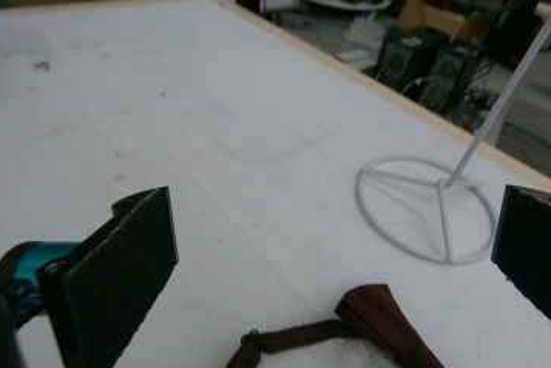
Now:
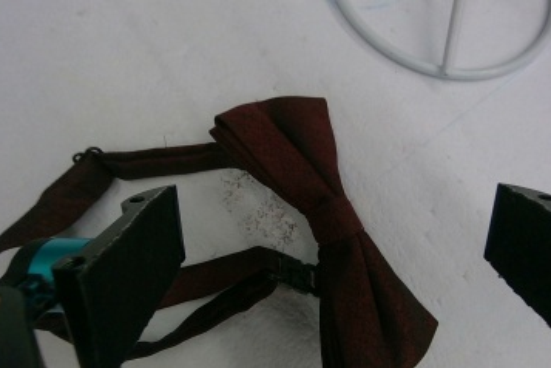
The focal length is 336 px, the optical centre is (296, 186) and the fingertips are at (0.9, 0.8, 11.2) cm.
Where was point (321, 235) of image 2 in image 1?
out of view
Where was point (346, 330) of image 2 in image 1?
out of view
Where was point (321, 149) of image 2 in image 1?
[400, 316]
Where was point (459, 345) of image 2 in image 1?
out of view
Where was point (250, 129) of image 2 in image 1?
[360, 306]
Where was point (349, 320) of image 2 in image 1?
out of view
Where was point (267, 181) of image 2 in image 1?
[379, 341]
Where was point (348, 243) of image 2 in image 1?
out of view
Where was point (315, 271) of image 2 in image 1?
out of view
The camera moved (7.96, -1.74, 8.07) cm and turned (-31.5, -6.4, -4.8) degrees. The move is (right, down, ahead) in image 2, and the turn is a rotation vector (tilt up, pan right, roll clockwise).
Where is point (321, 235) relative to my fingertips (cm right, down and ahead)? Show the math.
In image 1: out of view, so can't triangulate
Depth: about 13.3 cm
Right of the camera = (x - centre x) * depth / focal length = (321 - 296) * 13.3 / 336 = 1.0 cm
Down from the camera = (y - centre y) * depth / focal length = (235 - 186) * 13.3 / 336 = 1.9 cm
Offset = (right, down, depth) - fingertips = (1.0, 1.9, 13.3) - (0.9, 0.8, 11.2) = (0.1, 1.1, 2.1) cm
Is that point where the fingertips would close? no
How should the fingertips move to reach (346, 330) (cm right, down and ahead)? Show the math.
In image 1: out of view, so can't triangulate
Depth: about 12.2 cm
Right of the camera = (x - centre x) * depth / focal length = (346 - 296) * 12.2 / 336 = 1.8 cm
Down from the camera = (y - centre y) * depth / focal length = (330 - 186) * 12.2 / 336 = 5.2 cm
Offset = (right, down, depth) - fingertips = (1.8, 5.2, 12.2) - (0.9, 0.8, 11.2) = (0.9, 4.4, 1.0) cm
Is that point where the fingertips would close? no
